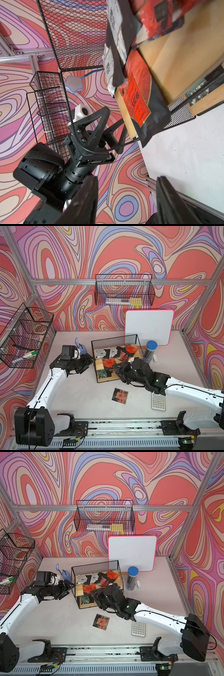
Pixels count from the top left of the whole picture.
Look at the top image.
1. Horizontal and vertical move so the jaws point at the red sachet at 138,104?
right 0.009 m / up 0.028 m
2. How much more must the gripper move forward for its fingers to be level with the red sachet at 138,104?
0.076 m
